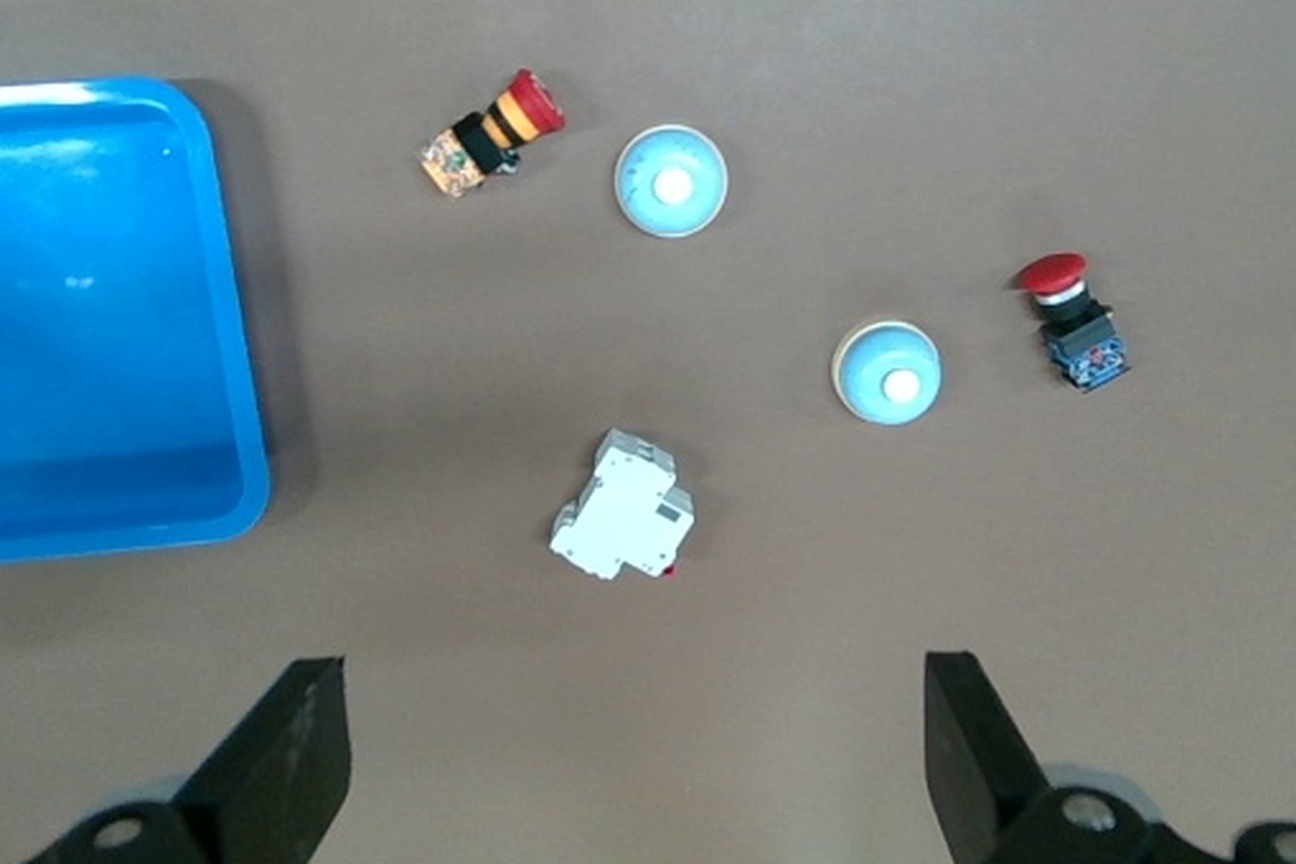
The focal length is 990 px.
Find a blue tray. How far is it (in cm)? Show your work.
Location: (69, 412)
Edges: (41, 88), (77, 552)
Span in pixels = sqrt((77 - 41)**2 + (552 - 88)**2) = 465 px
Physical span ~ 26.0 cm
Distance = focal length * physical span / span in pixels = 990 * 26.0 / 465 = 55.4 cm
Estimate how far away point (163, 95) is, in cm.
51.1
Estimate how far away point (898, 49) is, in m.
0.560
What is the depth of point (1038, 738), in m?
0.659
